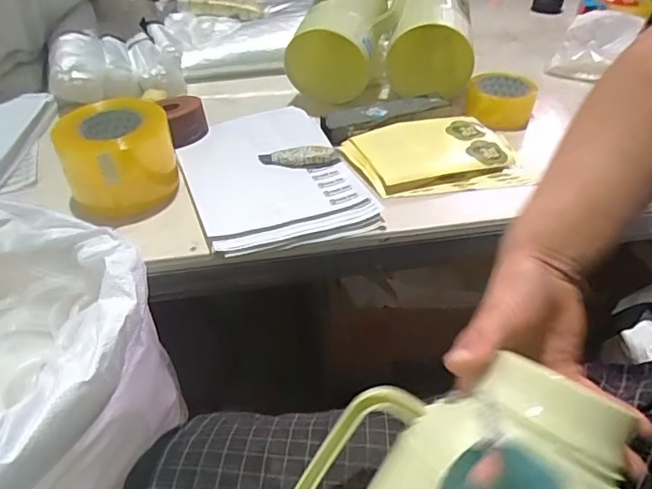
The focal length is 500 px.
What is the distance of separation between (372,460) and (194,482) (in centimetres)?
12.9

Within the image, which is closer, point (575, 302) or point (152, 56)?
point (575, 302)

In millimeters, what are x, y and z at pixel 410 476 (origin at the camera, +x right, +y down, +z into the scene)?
(46, 127, 278)

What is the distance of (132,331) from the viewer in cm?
38.3

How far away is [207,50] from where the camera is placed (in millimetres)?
944

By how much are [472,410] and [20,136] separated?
0.912 m

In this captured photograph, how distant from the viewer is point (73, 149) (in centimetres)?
57.6

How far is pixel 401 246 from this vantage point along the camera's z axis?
62.4cm

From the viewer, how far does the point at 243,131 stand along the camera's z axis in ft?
2.585

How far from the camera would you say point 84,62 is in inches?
32.17

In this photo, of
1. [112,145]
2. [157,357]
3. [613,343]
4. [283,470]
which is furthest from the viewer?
[613,343]

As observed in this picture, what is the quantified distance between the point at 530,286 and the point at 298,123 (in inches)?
21.69

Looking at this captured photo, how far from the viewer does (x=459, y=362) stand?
0.975 ft

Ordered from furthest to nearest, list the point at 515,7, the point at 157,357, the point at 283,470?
the point at 515,7
the point at 157,357
the point at 283,470

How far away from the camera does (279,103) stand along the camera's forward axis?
1036 mm

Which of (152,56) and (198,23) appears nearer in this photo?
(152,56)

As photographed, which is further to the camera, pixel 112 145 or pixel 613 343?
pixel 613 343

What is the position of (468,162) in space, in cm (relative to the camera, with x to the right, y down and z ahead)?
(19.2, -11.2, 69.5)

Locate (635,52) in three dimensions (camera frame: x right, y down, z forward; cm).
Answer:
(23.4, -14.5, 39.5)

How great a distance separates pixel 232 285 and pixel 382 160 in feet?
0.860

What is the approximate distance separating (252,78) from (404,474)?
2.775 ft

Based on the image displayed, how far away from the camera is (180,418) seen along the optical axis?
1.654ft

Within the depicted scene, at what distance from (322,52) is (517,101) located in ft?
1.036
